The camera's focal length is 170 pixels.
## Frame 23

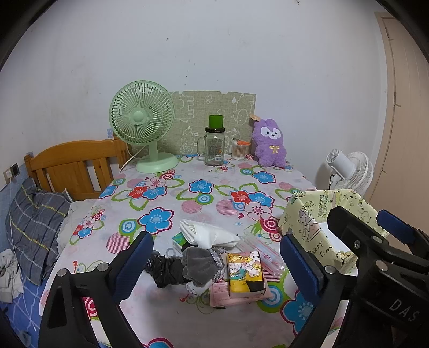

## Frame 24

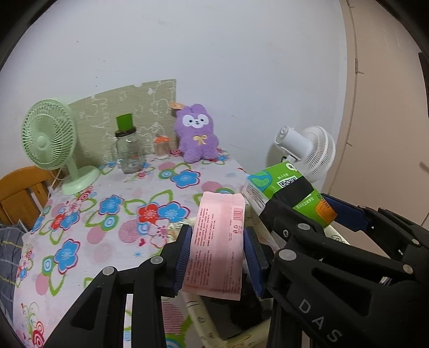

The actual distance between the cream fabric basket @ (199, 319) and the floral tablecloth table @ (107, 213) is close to 13 inches.
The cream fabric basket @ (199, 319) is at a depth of 4 inches.
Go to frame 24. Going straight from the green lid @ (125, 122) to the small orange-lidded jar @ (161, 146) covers 6 inches.
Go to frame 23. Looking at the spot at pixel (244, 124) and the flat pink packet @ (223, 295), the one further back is the spot at pixel (244, 124).
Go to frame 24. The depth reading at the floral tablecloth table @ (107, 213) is 13 inches.
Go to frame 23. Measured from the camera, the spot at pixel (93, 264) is 9 inches away.
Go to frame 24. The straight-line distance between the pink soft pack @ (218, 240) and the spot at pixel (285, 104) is 32 inches.
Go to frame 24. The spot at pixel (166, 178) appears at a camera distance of 18 inches.
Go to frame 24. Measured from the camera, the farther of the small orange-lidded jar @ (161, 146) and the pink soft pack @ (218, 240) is the small orange-lidded jar.
